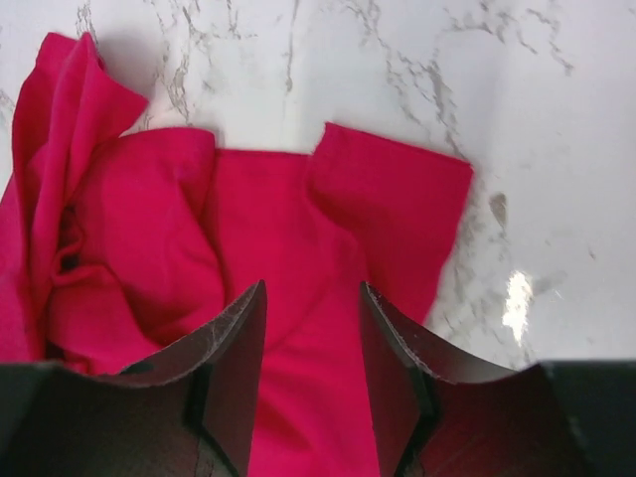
How much further from the lens than the point at column 263, row 337 is the point at column 488, row 115? The point at column 488, row 115 is farther by 3.4 cm.
How far is the point at column 472, row 89 from me, looking through this camera? The point at column 472, row 89 sits about 17.3 cm away.
Between the point at column 488, row 115 and the point at column 472, row 89, what's the distance? It's about 1.4 cm.
The point at column 328, row 81 vs the point at column 218, row 340, which is nearer the lens? The point at column 218, row 340 is in front.
More than 30 cm between the camera and the point at column 288, row 25? nope
How far away from the viewer does the point at column 181, row 273 sit? It's 22.7 cm away.
How far is it from the point at column 263, row 337 over to the point at column 181, row 273? Around 10.9 cm.
